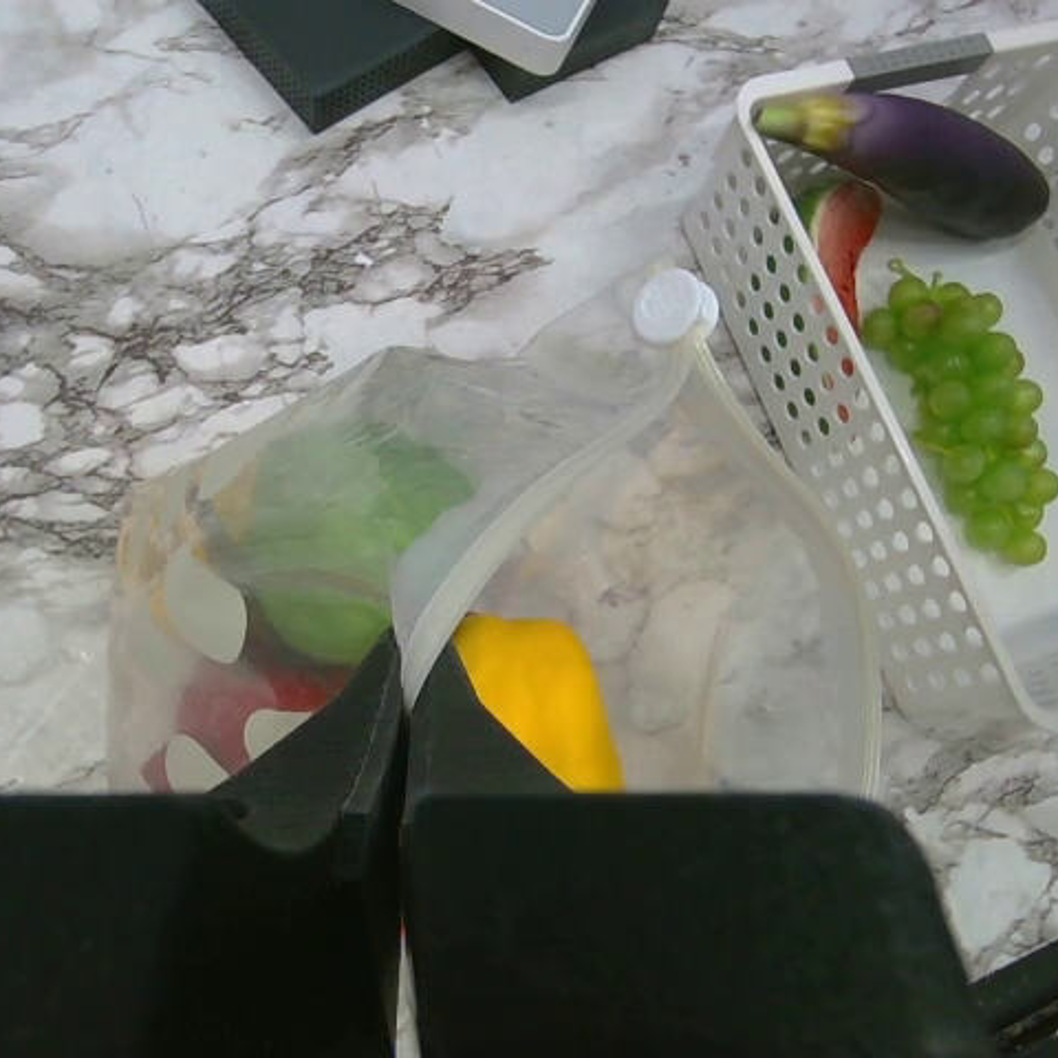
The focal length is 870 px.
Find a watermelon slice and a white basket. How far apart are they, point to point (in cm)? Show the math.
Watermelon slice: pixel (838, 214), depth ≈ 41.7 cm
White basket: pixel (986, 644), depth ≈ 32.6 cm
Offset across the image ≈ 19.9 cm
Depth offset = 41.7 − 32.6 = 9.1 cm
Distance = √(offset across the image² + depth offset²) = √(19.9² + 9.1²) = 21.9 cm
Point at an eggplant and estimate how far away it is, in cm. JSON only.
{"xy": [946, 166], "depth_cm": 39.6}
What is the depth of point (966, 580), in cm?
32.7
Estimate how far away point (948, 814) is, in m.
0.390
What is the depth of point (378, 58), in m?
0.413
